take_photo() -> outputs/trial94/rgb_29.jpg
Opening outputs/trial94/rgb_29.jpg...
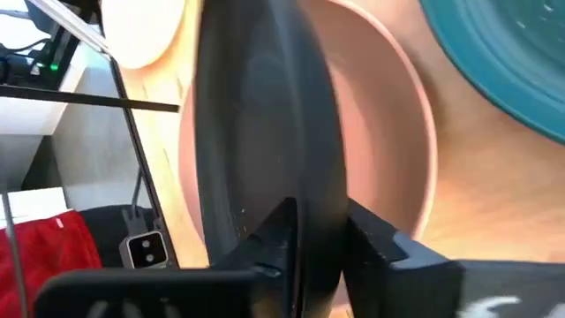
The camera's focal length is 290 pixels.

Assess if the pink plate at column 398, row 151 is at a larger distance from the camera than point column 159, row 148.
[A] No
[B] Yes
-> A
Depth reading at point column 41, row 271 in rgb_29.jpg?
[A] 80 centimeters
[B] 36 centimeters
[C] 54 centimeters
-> C
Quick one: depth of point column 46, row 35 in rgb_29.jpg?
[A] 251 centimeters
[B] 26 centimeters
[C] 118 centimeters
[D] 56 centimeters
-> D
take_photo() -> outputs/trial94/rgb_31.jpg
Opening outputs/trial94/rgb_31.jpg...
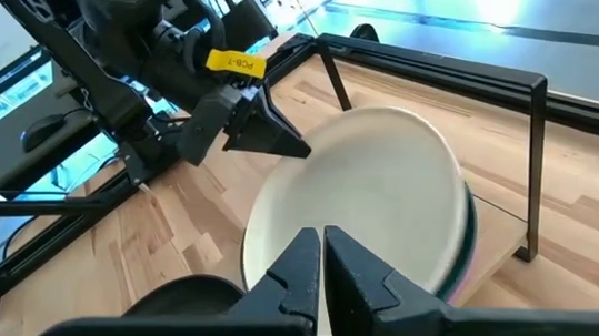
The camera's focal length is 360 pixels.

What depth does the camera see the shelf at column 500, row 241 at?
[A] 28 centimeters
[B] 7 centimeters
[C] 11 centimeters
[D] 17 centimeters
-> A
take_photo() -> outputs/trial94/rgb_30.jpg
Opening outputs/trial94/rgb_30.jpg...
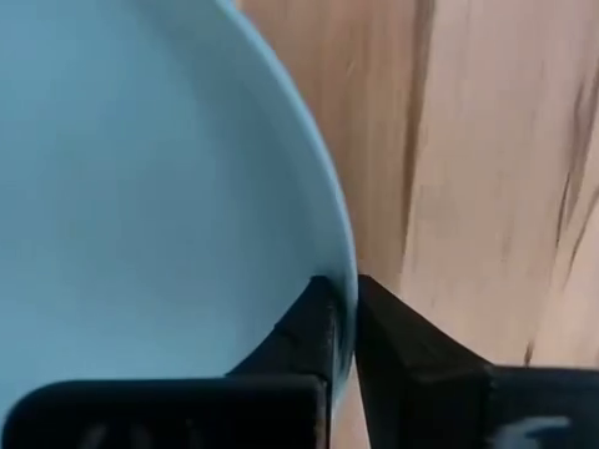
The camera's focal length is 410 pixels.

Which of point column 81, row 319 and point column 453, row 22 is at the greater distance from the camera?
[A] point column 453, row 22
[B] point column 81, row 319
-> B
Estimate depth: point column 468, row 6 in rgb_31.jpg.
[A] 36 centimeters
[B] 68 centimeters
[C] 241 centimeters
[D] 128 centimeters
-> C
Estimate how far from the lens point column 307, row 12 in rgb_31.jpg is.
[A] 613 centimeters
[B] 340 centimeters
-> B
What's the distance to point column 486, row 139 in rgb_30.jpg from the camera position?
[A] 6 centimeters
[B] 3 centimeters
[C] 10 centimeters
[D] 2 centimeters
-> C
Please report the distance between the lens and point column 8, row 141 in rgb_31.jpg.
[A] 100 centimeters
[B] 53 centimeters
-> A
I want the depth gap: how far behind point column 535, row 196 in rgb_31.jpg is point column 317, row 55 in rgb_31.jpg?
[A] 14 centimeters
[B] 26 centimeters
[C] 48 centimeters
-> C
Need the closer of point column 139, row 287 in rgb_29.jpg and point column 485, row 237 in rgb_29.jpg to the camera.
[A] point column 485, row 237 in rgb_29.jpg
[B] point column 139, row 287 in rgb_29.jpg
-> B
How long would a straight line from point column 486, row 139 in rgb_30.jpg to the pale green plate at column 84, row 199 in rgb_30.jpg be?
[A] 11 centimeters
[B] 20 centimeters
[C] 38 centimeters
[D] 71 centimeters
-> A
